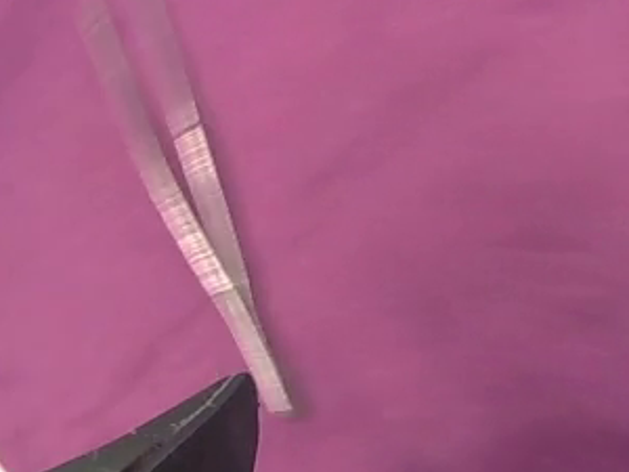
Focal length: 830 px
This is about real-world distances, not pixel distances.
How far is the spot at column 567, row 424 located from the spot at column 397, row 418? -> around 4.4 cm
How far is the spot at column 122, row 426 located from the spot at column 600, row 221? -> around 14.5 cm
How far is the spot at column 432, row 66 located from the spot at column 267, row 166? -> around 5.2 cm
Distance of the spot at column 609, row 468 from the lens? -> around 18.8 cm
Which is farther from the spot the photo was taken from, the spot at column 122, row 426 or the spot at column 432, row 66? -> the spot at column 122, row 426
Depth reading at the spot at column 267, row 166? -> around 22.8 cm
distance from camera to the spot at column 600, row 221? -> around 19.2 cm
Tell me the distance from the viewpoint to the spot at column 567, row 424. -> around 19.2 cm
